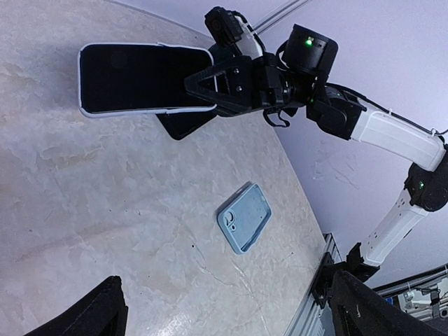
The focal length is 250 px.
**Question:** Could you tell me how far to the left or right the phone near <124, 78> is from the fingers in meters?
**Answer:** 0.095 meters to the left

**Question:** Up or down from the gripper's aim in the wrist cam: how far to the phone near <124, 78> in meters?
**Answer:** 0.070 meters up

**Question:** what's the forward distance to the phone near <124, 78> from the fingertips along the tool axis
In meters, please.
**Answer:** 0.166 meters

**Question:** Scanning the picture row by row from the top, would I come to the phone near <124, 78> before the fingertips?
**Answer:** yes

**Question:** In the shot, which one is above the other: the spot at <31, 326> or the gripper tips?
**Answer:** the gripper tips

